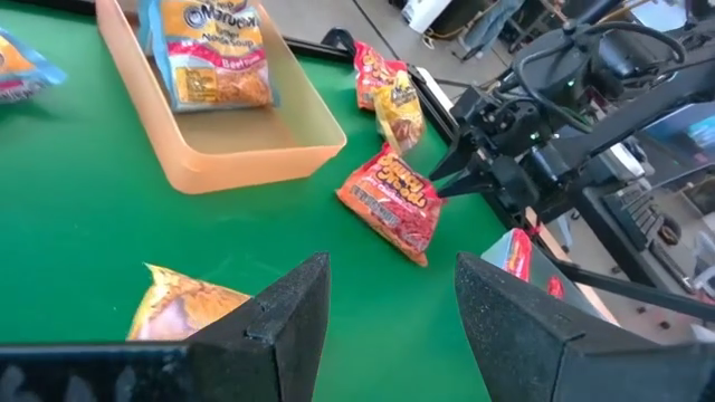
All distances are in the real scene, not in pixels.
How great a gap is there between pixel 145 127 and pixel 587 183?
1005 mm

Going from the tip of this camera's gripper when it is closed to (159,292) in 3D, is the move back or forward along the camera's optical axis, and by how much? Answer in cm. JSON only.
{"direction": "forward", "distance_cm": 13.4}

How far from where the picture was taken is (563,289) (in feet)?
1.743

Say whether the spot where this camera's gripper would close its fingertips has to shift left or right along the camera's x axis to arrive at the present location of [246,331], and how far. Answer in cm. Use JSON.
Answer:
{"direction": "left", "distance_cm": 2.9}

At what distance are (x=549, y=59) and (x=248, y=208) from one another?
0.339 metres

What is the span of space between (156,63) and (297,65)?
151mm

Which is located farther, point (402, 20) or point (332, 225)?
point (402, 20)

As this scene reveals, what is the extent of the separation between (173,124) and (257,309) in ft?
0.862

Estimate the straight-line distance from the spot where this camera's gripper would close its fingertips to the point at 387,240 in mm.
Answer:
349

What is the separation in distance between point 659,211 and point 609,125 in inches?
35.02

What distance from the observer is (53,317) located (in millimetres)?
228

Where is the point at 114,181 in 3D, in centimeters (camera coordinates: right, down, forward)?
(-20.6, -2.0, 30.0)

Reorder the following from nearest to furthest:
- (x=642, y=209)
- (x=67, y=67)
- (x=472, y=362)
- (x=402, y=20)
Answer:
(x=67, y=67) → (x=472, y=362) → (x=642, y=209) → (x=402, y=20)

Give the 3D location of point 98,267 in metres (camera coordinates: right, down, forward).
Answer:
(-0.189, 0.045, 0.259)

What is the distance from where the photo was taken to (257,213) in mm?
366

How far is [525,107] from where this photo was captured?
40.0cm

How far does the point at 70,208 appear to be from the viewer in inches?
10.63

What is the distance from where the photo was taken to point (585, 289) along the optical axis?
2.395ft

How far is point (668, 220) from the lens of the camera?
1224mm

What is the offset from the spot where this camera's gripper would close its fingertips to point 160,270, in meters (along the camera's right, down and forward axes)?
(-0.152, 0.028, 0.144)

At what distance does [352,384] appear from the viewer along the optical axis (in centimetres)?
31.8

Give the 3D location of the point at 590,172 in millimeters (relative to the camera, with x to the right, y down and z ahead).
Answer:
(595, -84, 929)

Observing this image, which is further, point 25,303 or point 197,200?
point 197,200

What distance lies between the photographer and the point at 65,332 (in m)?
0.227

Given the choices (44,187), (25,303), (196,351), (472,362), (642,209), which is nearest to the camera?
(196,351)

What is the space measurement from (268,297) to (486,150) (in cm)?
40.8
